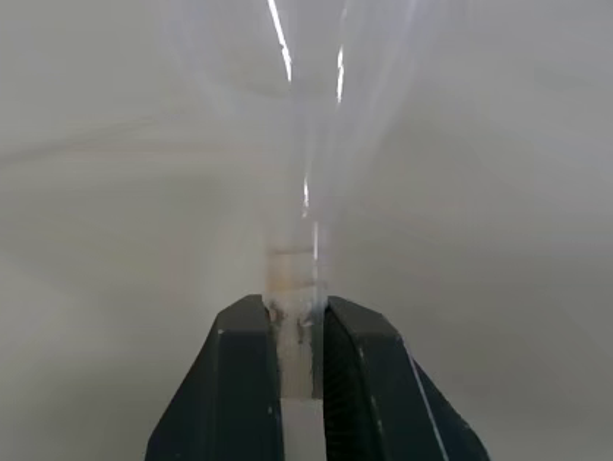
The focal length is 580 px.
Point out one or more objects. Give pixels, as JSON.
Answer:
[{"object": "funnel", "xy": [300, 57]}]

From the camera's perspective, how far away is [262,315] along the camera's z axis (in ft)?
0.266

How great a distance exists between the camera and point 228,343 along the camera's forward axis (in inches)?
2.86

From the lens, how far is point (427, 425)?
64 millimetres

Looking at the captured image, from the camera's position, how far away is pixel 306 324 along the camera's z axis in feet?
0.303

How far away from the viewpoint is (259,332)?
0.075m
